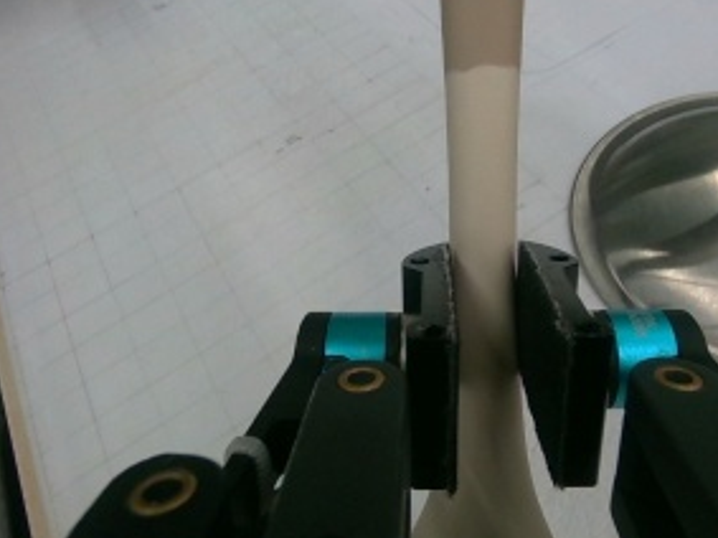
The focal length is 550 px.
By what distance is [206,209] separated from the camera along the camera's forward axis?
0.287m

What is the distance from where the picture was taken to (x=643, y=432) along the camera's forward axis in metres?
0.061

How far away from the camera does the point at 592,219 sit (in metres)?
0.224

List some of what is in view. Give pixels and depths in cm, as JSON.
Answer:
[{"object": "shaft", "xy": [483, 158], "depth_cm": 9.2}]

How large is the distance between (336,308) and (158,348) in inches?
3.12

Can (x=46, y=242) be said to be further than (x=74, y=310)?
Yes

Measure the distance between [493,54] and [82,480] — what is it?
0.721ft

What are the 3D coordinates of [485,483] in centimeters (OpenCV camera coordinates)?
(2.3, 3.9, 9.8)

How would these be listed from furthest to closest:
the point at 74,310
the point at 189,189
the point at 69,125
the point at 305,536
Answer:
the point at 69,125, the point at 189,189, the point at 74,310, the point at 305,536

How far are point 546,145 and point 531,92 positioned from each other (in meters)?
0.039

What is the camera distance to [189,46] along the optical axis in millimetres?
371

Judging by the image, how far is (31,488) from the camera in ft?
0.758

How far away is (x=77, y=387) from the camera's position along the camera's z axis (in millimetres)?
250

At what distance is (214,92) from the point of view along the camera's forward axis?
0.338 metres

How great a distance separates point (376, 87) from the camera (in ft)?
1.005

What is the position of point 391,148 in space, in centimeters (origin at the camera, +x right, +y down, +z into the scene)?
(1.7, -6.1, 27.9)

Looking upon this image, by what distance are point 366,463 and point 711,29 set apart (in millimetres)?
321

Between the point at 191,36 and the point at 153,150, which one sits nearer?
the point at 153,150
